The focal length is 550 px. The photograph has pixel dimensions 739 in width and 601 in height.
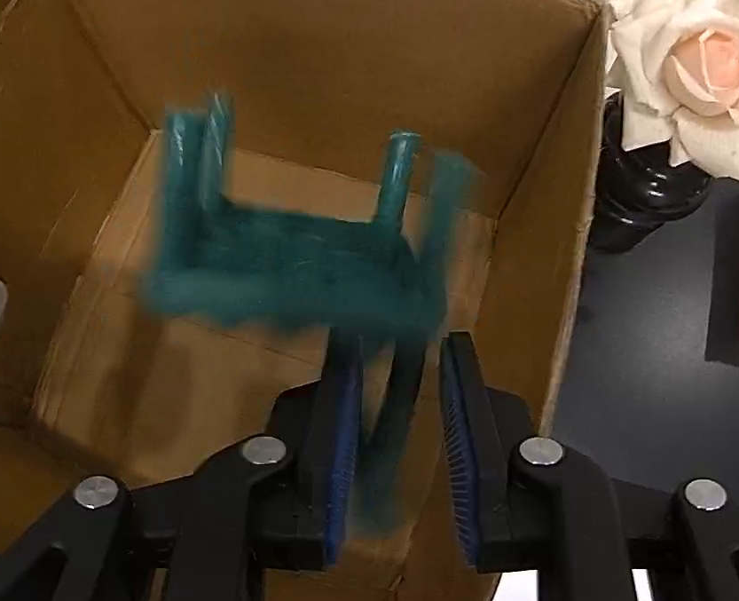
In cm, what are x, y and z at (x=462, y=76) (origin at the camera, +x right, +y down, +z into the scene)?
(4.3, -10.3, 23.7)

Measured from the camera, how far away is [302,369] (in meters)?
0.355

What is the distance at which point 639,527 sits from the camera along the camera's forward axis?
0.070 metres

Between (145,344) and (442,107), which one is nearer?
(442,107)

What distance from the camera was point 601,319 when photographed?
1.213 ft

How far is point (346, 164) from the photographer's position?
14.31 inches

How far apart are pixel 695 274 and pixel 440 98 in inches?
10.36

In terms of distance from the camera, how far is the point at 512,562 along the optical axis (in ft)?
0.237

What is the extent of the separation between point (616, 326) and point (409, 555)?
0.213 metres

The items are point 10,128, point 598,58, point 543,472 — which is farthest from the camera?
point 10,128

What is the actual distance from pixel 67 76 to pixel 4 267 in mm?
128

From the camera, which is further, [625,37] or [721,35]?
[625,37]

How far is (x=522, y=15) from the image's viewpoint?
187mm

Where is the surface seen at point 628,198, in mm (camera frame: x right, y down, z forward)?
(162, -60, 311)

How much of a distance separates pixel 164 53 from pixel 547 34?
0.733ft

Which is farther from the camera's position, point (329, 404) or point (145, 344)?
point (145, 344)

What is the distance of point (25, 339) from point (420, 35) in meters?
0.321

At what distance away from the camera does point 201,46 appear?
0.274 m

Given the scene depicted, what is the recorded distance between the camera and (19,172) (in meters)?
0.282

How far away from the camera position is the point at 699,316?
368 mm

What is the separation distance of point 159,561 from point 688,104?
233 mm

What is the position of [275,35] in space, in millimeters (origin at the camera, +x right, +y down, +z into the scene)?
(-49, -131, 248)

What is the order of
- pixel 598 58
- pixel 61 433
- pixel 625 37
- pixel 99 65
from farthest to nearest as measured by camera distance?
pixel 61 433 > pixel 99 65 > pixel 625 37 > pixel 598 58
